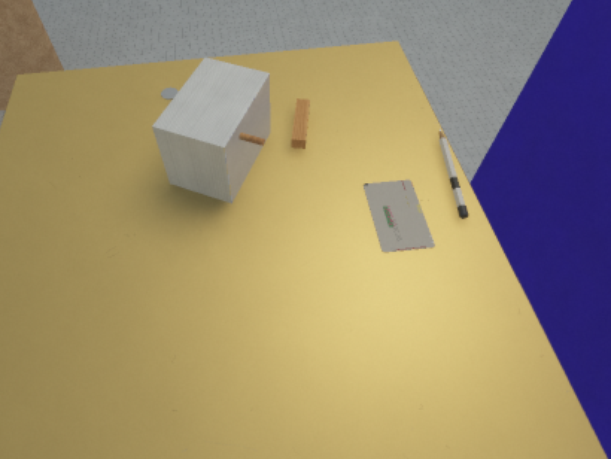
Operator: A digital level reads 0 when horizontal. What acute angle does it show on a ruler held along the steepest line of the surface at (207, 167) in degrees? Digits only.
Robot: 90
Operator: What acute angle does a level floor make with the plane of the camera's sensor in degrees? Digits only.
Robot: 32
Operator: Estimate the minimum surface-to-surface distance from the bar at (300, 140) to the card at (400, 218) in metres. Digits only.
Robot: 0.082
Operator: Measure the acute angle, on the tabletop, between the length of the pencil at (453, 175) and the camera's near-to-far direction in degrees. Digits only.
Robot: 6
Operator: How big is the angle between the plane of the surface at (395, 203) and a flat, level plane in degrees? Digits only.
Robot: 0
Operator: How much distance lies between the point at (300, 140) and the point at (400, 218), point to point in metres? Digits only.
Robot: 0.141
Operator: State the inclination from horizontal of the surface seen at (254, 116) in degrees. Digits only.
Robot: 89
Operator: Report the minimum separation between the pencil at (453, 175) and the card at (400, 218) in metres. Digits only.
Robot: 0.034
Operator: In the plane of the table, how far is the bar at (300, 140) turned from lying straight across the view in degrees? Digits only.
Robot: 86
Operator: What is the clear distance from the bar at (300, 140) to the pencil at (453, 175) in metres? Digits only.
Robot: 0.154
